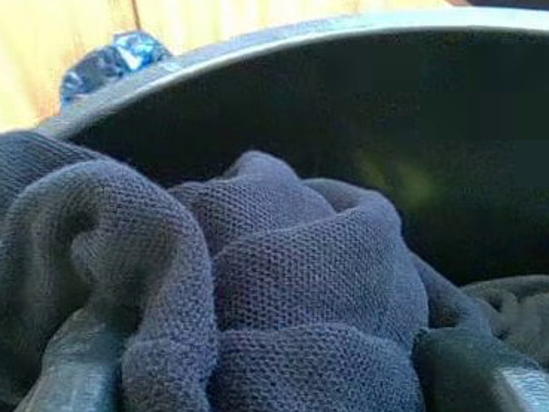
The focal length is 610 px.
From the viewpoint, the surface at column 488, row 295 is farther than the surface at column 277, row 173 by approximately 11.8 centimetres.
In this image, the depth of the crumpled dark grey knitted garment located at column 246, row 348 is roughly 7.8 centimetres.
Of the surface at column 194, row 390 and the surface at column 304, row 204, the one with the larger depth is the surface at column 304, row 204.
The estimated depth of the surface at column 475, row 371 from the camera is 7.7 centimetres.
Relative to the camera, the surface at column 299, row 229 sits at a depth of 9.2 centimetres.
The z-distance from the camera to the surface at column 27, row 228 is 9.1 centimetres.
